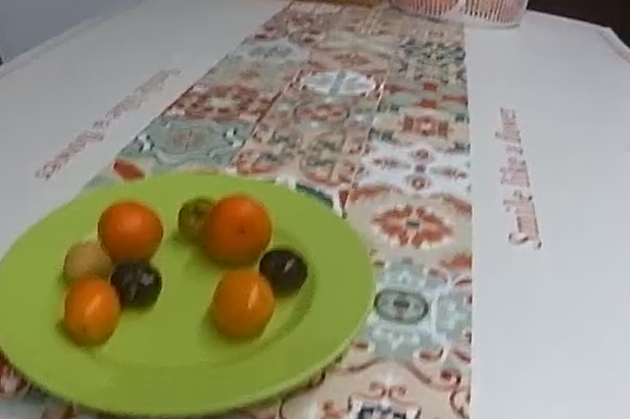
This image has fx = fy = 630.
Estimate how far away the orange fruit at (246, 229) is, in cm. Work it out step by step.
True size: about 3.9 cm
Endpoints: (203, 229), (272, 229)
Apparent size = 272 - 203 = 69 px
Distance from the camera = focal length * true size / apparent size = 630 * 3.9 / 69 = 35.6 cm
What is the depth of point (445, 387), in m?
0.308
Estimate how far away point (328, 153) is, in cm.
51.5
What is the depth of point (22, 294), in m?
0.338
